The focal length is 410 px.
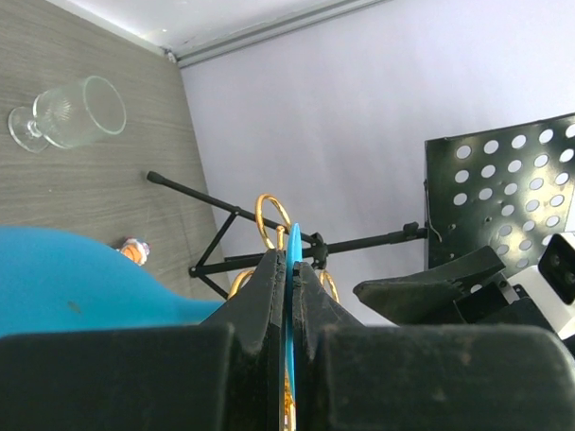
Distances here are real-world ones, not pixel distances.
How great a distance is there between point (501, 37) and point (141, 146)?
71.5cm

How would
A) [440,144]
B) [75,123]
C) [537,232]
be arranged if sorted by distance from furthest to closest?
[537,232], [440,144], [75,123]

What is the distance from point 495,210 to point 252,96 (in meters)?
0.555

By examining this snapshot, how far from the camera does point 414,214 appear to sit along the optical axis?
85.7cm

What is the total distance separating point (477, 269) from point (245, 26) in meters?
0.747

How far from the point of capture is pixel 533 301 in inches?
11.60

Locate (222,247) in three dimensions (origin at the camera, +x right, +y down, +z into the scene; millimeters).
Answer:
(-151, 74, 964)

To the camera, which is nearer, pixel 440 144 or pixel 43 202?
pixel 43 202

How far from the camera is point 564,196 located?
671 millimetres

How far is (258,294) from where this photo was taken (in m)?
0.099

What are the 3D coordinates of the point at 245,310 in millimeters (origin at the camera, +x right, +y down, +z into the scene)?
(-9, 21, 89)

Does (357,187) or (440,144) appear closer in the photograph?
(440,144)

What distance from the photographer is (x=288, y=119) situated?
90.3 cm

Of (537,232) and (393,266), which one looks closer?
(537,232)

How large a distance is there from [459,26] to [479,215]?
15.60 inches

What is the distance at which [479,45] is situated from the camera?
792 millimetres

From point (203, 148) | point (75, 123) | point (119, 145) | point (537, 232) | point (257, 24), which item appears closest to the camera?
point (75, 123)

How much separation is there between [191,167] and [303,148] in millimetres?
244

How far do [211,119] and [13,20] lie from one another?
46.6 centimetres

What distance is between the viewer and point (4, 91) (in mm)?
480

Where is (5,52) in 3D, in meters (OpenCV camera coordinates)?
(-0.336, -0.194, 0.491)

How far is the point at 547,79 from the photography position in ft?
2.521

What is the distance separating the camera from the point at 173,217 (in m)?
0.765
